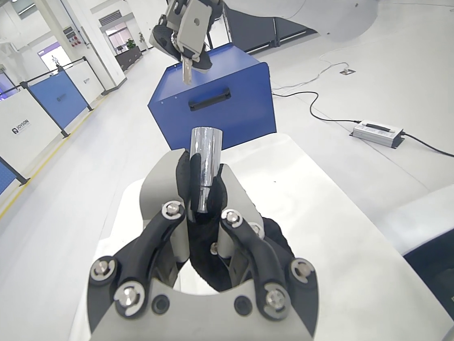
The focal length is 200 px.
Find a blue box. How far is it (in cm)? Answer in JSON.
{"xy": [239, 112], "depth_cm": 66.8}
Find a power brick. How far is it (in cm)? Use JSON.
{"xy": [378, 133], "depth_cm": 120.8}
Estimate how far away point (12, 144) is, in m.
2.824
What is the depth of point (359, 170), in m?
1.146
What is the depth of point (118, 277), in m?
0.069
